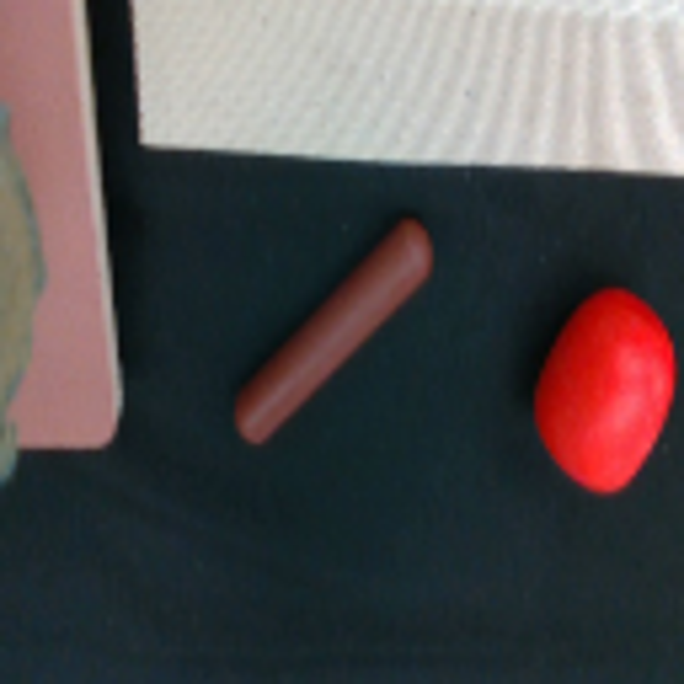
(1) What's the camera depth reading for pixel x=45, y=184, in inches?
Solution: 8.2 inches
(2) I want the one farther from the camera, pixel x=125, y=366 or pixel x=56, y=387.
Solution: pixel x=125, y=366
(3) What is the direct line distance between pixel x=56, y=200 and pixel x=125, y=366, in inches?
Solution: 3.7 inches
